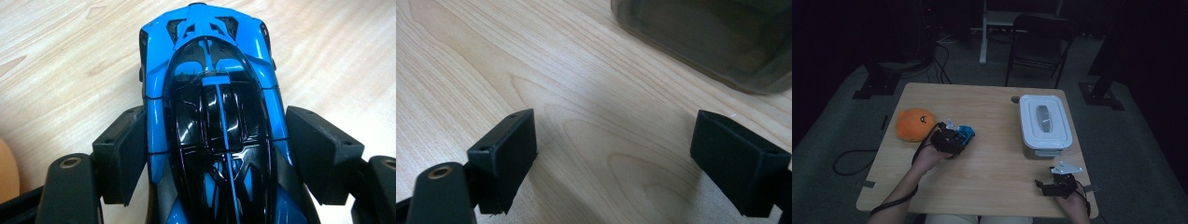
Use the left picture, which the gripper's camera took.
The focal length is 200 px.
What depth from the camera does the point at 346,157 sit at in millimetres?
64

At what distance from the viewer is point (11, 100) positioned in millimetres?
167

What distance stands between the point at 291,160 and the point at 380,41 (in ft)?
0.574

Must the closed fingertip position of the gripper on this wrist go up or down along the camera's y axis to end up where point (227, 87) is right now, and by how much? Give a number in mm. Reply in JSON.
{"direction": "up", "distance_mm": 18}

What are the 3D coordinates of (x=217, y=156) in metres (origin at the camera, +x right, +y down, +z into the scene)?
(0.007, 0.017, 0.079)

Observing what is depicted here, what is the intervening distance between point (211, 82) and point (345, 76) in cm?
14.2

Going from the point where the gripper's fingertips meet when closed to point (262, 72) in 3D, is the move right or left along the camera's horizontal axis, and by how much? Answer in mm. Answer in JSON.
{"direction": "right", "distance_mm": 21}

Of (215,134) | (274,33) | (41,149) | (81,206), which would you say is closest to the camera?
(81,206)

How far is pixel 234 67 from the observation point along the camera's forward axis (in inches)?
3.59

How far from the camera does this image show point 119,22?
190 millimetres

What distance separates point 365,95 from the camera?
6.34 inches

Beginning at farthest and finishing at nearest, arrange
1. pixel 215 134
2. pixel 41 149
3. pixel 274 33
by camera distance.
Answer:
pixel 274 33 → pixel 41 149 → pixel 215 134

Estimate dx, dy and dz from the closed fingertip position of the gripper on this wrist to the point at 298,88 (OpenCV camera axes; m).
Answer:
(0.072, -0.027, 0.051)

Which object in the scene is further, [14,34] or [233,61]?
[14,34]

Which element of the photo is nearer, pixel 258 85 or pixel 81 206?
pixel 81 206

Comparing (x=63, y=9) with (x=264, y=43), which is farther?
(x=63, y=9)

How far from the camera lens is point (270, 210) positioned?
7.5cm

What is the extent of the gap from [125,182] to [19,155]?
136 mm

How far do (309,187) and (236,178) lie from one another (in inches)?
1.14

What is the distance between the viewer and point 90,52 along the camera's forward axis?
0.180 m

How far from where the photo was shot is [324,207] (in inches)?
5.11

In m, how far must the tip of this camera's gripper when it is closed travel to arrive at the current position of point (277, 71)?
0.090

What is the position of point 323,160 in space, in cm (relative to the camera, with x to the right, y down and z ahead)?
(4.4, 1.7, 7.0)

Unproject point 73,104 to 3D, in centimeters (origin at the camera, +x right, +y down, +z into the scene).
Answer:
(-10.1, -0.6, 16.4)

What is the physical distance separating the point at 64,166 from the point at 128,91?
0.112 meters

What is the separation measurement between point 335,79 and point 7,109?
0.270m

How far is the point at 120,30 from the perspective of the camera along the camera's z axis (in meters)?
0.187
